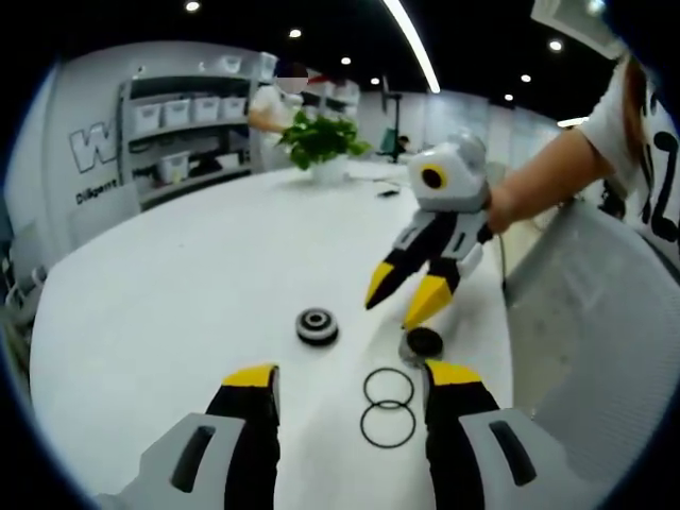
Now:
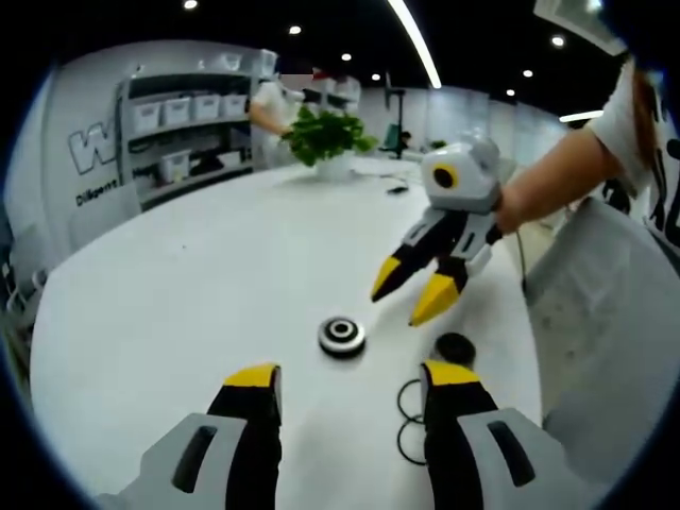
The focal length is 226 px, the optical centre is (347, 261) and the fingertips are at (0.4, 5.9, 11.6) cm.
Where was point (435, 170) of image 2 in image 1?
[423, 171]
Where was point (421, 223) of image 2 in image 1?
[411, 226]
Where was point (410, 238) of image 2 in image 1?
[401, 242]
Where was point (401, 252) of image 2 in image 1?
[393, 257]
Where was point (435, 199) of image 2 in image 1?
[424, 201]
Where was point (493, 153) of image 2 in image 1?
[481, 152]
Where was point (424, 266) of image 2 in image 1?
[417, 269]
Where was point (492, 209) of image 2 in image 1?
[481, 208]
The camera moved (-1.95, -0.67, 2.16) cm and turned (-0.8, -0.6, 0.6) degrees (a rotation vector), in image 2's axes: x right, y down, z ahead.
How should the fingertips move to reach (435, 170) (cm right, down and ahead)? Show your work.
Same point in image 1: (423, 171)
Lens distortion: too large to triangulate
Depth by eye ≈ 19.6 cm
Right of the camera ≈ 8.5 cm
Down from the camera ≈ -8.8 cm
Offset = (right, down, depth) - fingertips = (8.5, -8.8, 19.6) - (0.4, 5.9, 11.6) = (8.1, -14.7, 8.0) cm
Would closing now pinch that exact spot? no
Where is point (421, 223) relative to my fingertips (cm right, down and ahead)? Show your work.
Same point in image 1: (411, 226)
Lens distortion: too large to triangulate
Depth by eye ≈ 24.3 cm
Right of the camera ≈ 8.3 cm
Down from the camera ≈ -4.2 cm
Offset = (right, down, depth) - fingertips = (8.3, -4.2, 24.3) - (0.4, 5.9, 11.6) = (7.9, -10.1, 12.7) cm
Would closing now pinch that exact spot? no
